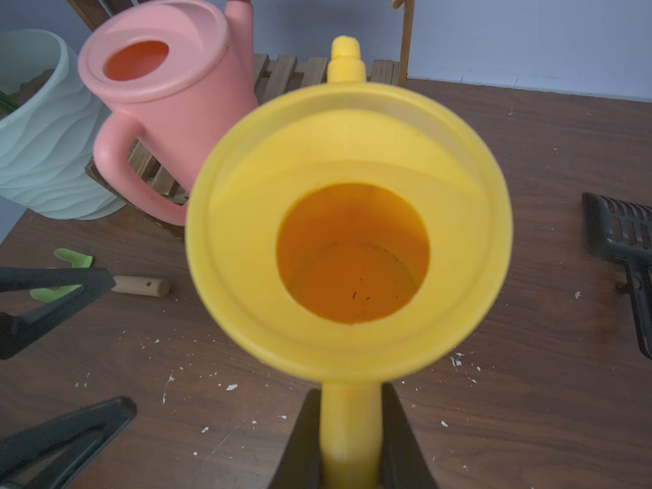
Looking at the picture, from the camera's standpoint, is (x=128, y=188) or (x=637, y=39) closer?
(x=128, y=188)

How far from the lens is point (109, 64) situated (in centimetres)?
18.3

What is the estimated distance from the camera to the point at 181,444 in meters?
0.333

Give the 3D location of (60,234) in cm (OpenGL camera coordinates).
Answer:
(-44.1, 1.5, -48.6)

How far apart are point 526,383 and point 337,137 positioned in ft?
1.182

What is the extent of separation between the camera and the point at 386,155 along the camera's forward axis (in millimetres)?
82

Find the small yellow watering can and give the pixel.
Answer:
(348, 228)

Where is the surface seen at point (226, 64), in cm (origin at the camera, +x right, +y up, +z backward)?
(-6.6, 11.4, -19.1)

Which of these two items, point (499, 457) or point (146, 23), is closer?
point (146, 23)

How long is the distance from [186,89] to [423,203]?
6.84 inches

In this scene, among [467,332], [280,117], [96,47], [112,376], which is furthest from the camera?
[112,376]

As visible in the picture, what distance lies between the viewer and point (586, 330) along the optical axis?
310mm

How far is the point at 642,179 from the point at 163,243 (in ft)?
2.386

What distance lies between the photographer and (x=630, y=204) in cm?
33.3

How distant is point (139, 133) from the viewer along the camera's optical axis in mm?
190

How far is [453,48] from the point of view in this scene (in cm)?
47.7

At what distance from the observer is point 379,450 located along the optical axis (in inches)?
2.48

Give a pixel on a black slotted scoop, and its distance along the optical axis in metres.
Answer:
(632, 236), 0.314 metres
